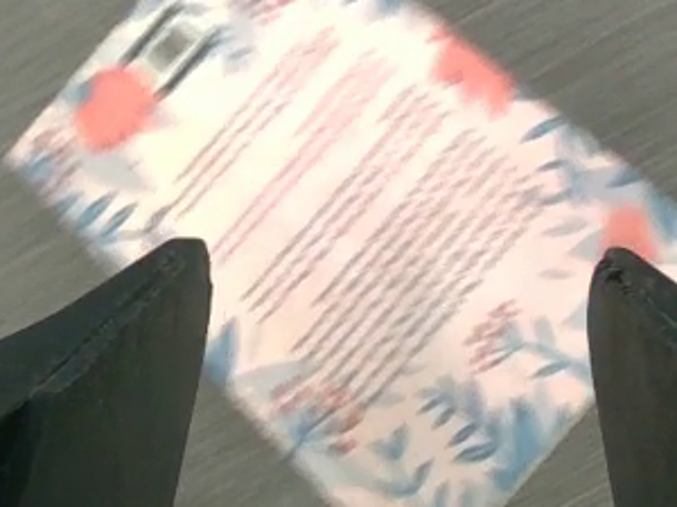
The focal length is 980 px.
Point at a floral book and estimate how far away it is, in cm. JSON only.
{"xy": [287, 125], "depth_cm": 30.8}
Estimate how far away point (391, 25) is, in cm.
30.7
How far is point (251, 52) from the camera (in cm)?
31.7
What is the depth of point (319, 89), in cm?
30.9
